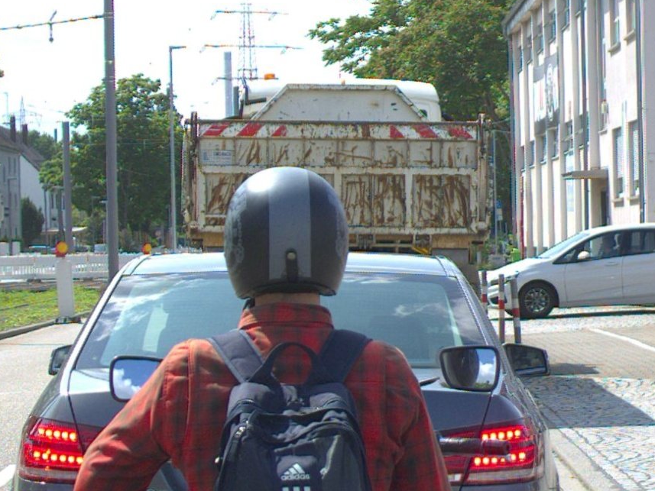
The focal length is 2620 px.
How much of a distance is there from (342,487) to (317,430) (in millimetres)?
164

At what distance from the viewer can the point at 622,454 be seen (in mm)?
17776

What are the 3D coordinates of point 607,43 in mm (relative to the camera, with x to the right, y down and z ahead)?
(6345, -4553, 59388)

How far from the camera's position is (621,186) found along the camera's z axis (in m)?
59.4

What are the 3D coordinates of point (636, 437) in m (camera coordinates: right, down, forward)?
(2.25, 1.39, 18.99)

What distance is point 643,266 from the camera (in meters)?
46.2

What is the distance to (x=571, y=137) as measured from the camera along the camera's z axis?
72211 millimetres

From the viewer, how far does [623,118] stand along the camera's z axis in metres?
59.1

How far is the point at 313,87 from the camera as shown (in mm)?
27027

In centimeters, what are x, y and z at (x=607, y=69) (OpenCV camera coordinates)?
(675, -422, 6312)

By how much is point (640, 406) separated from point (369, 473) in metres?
17.9

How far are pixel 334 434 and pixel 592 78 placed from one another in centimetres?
6245

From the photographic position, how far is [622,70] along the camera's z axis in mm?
59170

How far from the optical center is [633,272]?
46.2 metres

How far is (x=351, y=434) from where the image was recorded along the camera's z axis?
4660mm
